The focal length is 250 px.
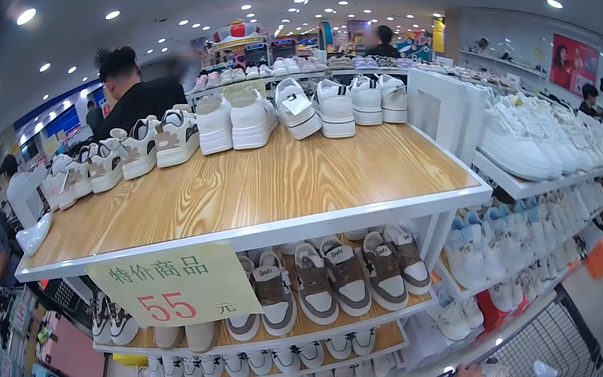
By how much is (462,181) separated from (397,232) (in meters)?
0.35

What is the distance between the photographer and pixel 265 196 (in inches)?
14.68

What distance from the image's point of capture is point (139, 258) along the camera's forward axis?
11.63 inches

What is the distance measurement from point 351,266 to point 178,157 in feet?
1.65

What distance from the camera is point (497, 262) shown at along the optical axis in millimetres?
549

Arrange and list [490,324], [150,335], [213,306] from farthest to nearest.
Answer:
[490,324] → [150,335] → [213,306]

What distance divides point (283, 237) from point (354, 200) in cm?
11.5

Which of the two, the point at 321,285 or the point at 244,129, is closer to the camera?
the point at 244,129

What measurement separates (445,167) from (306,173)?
10.28 inches

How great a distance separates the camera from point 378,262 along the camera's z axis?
0.60 meters

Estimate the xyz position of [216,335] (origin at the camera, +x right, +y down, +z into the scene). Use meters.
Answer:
(-0.238, 0.384, 0.545)

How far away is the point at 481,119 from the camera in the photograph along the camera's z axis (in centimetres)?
41.4

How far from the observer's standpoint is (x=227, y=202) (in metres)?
0.37

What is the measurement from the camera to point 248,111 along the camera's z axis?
1.564 feet

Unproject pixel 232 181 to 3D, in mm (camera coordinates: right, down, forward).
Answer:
(-120, -13, 418)

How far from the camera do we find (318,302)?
1.808 ft

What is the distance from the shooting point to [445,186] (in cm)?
35.1

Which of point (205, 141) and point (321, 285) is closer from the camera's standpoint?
point (205, 141)

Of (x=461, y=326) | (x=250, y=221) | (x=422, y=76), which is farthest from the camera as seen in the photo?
(x=461, y=326)

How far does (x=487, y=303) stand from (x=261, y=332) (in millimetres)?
1001

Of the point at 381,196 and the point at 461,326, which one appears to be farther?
the point at 461,326

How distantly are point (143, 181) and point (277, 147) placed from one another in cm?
31.6

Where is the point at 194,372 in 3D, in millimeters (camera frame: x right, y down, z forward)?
(-451, 702, 698)
